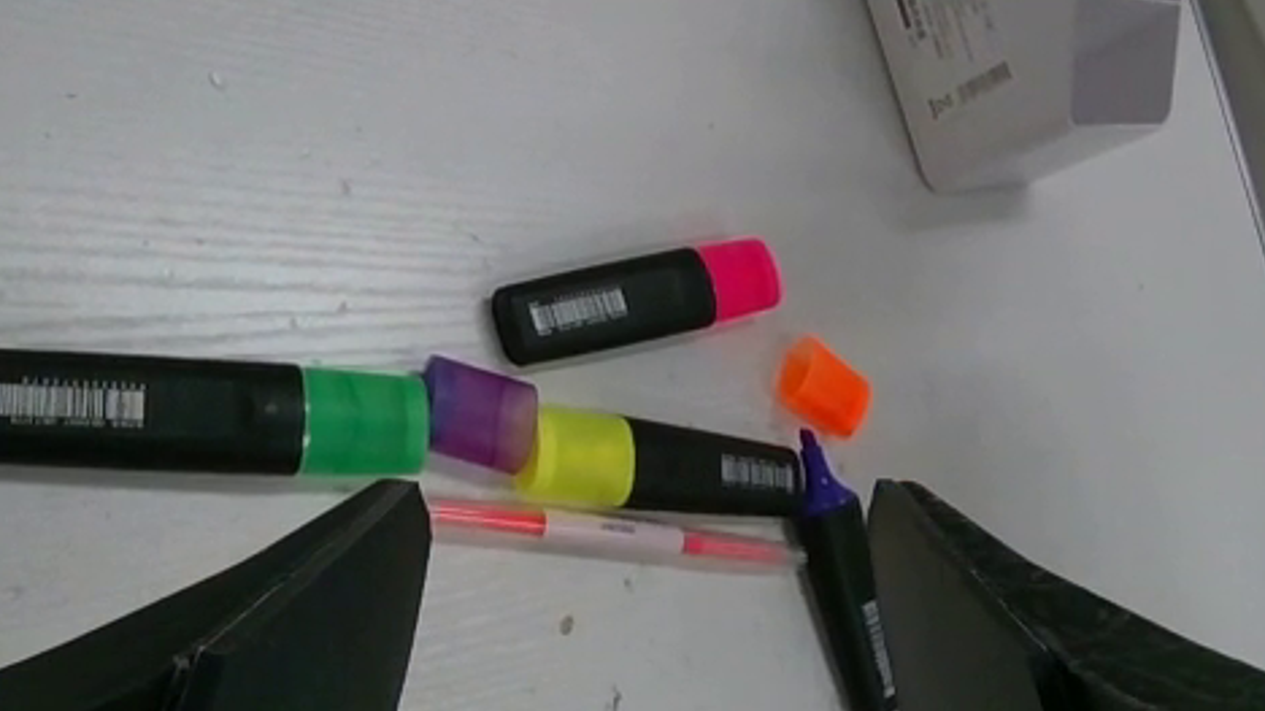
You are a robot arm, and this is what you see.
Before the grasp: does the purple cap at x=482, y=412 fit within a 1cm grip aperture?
Nope

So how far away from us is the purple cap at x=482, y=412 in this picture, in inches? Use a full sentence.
The purple cap at x=482, y=412 is at a depth of 11.1in.

